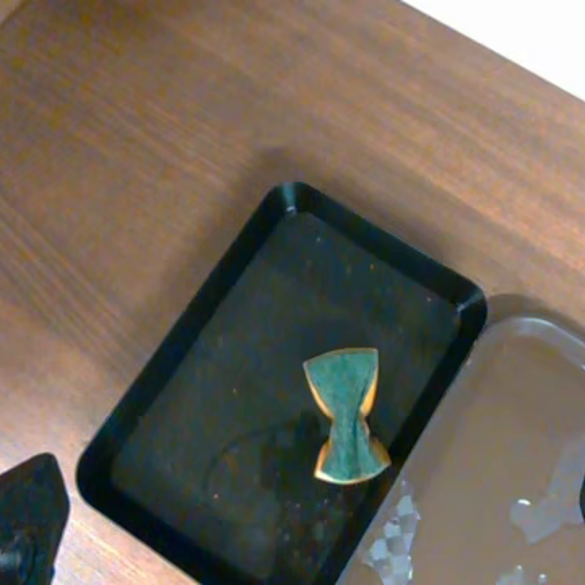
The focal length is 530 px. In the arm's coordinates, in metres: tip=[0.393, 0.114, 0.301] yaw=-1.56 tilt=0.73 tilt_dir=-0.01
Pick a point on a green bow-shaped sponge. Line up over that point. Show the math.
Green bow-shaped sponge: at (343, 413)
Going straight down, the gripper lands at: (317, 449)
Gap right in the picture ~ 0.018 m
Gap up in the picture ~ 0.026 m
Picture right, in the arm's axes = (cos(yaw), sin(yaw)) = (cos(-1.56), sin(-1.56)) = (0.011, -1.000)
Picture up, in the arm's axes = (-sin(yaw), cos(yaw)) = (1.000, 0.011)
Move = gap right * picture right + gap up * picture up = 0.018 * (0.011, -1.000) + 0.026 * (1.000, 0.011) = (0.026, -0.018) m
New position = tip + move = (0.393, 0.114) + (0.026, -0.018) = (0.419, 0.096) m
Distance to move = sqrt(0.026**2 + (-0.018)**2) = 0.032 m
Lined up before moving (within 0.02 m)? 0.032 >= 0.02, so no
